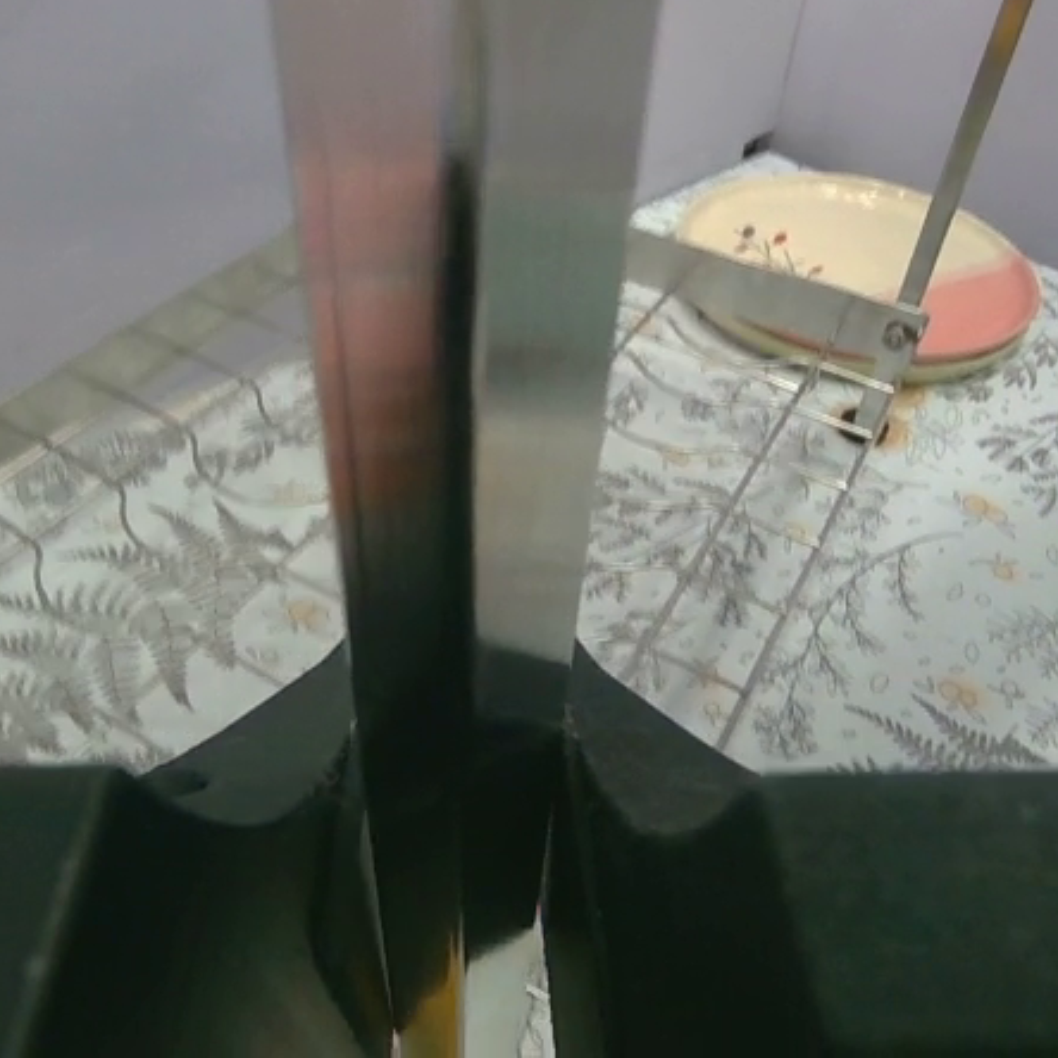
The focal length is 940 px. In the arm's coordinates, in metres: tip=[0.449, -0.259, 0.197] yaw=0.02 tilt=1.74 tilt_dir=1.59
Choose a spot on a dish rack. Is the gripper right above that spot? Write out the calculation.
Dish rack: pixel (194, 396)
Spot straight below the gripper: (447, 1028)
Offset right in the image ≈ -0.134 m
Offset up in the image ≈ 0.288 m
Image right, in the arm's axes = (cos(yaw), sin(yaw)) = (cos(0.02), sin(0.02)) = (1.000, 0.020)
Image up, in the arm's axes = (-sin(yaw), cos(yaw)) = (-0.020, 1.000)
Move = offset right × image right + offset up × image up = -0.134 × (1.000, 0.020) + 0.288 × (-0.020, 1.000) = (-0.140, 0.285) m
Target = tip + move = (0.449, -0.259) + (-0.140, 0.285) = (0.309, 0.026) m
Length of the move = √((-0.140)² + 0.285²) = 0.318 m
Lined up (within 0.02 m)? 0.318 ≥ 0.02, so no
